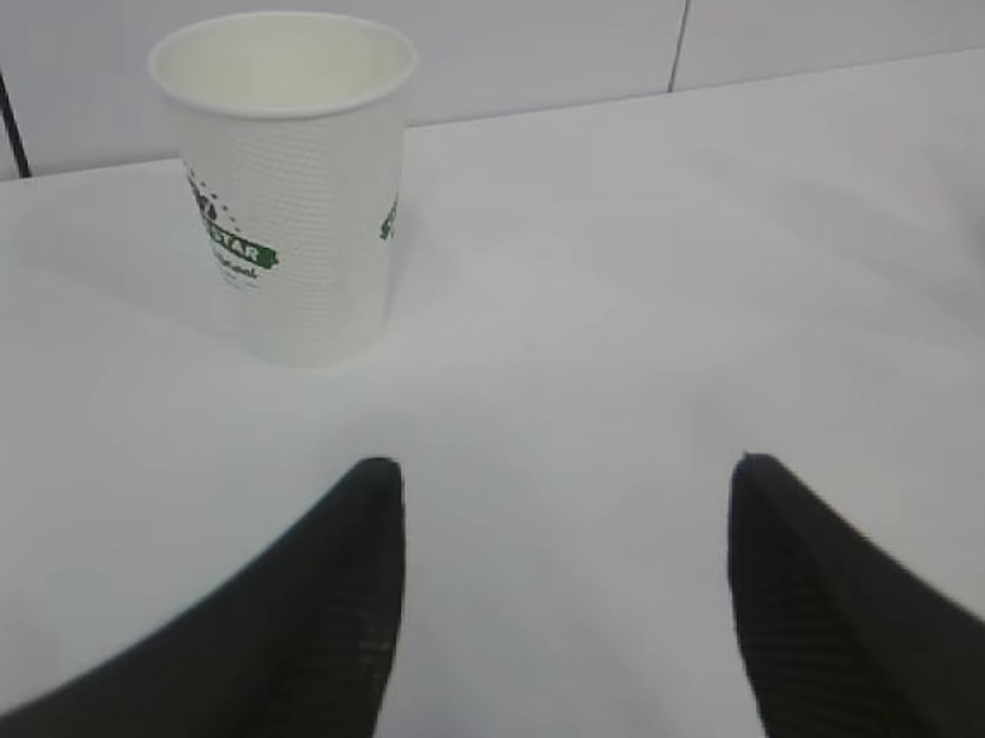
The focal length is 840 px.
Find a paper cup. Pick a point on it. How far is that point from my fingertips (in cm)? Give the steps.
Where the fingertips would meet: at (568, 520), depth: about 12.0 cm
Paper cup: at (293, 131), depth: about 26.2 cm
Forward = object depth - fingertip depth = 26.2 - 12.0 = 14.2 cm
Right of the fingertips: about -8.2 cm
Down from the fingertips: about -8.3 cm
Total distance = sqrt(forward^2 + right^2 + down^2) = sqrt(14.2^2 + (-8.2)^2 + (-8.3)^2) = 18.4 cm
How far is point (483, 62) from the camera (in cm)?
52.1
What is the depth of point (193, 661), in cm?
7.1
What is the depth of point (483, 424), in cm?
31.9
